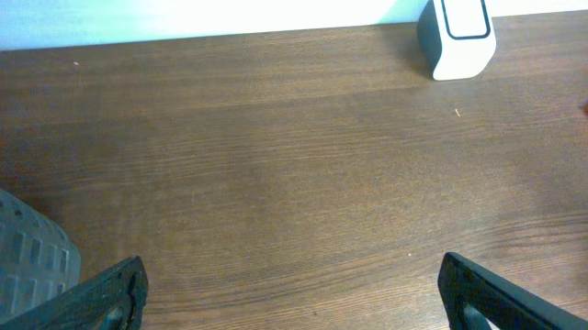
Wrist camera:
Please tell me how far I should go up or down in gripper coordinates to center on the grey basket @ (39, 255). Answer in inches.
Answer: Down by 4.4in.
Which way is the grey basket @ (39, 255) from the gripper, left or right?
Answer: Left.
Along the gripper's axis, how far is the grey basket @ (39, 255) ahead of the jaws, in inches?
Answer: Around 5.0in.
